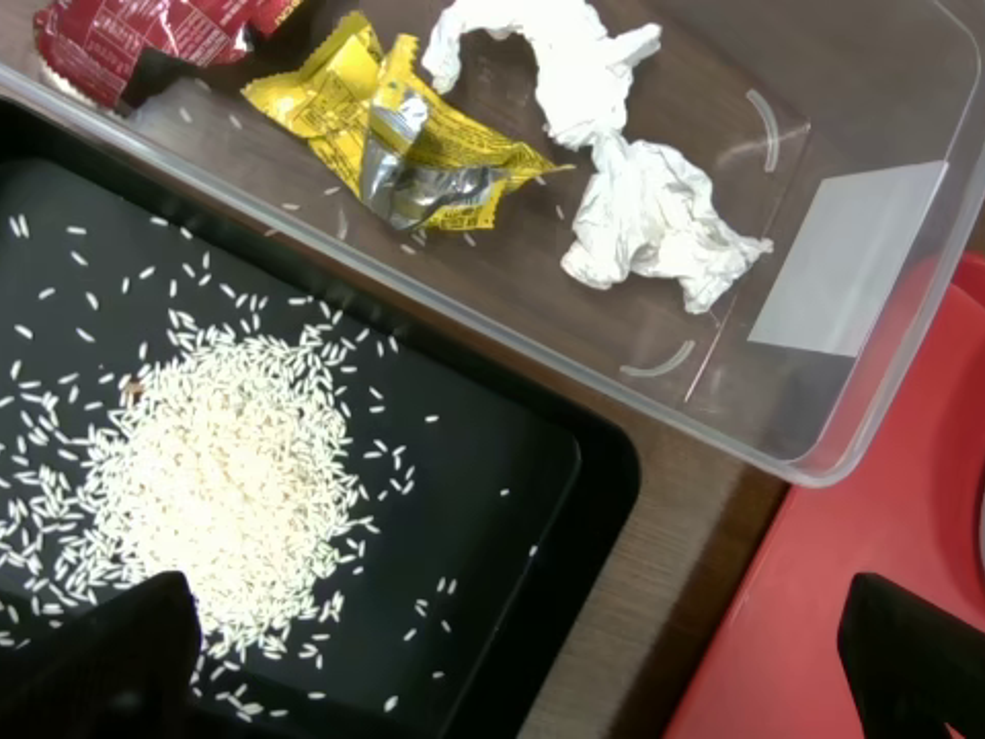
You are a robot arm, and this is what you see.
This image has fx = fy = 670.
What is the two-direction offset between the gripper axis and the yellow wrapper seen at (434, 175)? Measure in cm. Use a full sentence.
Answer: To center the yellow wrapper seen at (434, 175) on the tool axis, the gripper moves 3.3 cm left and 3.0 cm up.
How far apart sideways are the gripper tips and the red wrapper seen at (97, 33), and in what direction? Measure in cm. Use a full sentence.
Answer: The TCP must translate sideways to align with the red wrapper seen at (97, 33), by 13.9 cm left.
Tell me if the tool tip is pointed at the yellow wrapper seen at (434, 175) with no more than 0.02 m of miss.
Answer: no
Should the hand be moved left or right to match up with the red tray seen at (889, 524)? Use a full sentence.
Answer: For alignment with the red tray seen at (889, 524), the direction of travel is right.
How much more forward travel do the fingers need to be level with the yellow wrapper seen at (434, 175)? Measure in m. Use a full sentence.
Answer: For the fingertips to be even with the yellow wrapper seen at (434, 175), the arm must advance 0.176 m.
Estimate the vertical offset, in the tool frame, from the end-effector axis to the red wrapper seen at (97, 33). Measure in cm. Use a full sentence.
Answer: For the arm to point straight at the red wrapper seen at (97, 33), its up/down shift in the end effector's frame is 7.7 cm up.
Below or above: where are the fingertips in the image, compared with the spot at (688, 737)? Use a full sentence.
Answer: The fingertips appear above the spot at (688, 737) in the image.
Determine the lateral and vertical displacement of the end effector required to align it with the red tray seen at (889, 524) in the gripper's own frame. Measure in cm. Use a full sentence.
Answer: The alignment correction needed for the red tray seen at (889, 524) in the gripper's frame is 19.5 cm right and 15.7 cm down.
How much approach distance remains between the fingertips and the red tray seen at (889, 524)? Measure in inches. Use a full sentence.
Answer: The red tray seen at (889, 524) lies ahead of the gripper tips, along the gripper axis, by 8.3 in.
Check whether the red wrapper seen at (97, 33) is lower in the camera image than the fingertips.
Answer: No.
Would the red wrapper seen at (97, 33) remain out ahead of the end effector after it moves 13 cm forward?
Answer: yes
